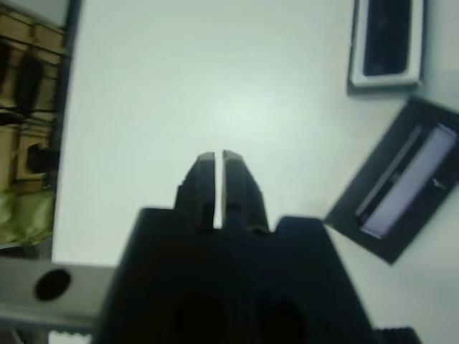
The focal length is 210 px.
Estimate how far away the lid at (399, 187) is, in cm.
14.0
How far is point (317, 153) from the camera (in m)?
0.198
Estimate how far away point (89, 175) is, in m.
0.413
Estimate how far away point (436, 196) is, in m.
0.136
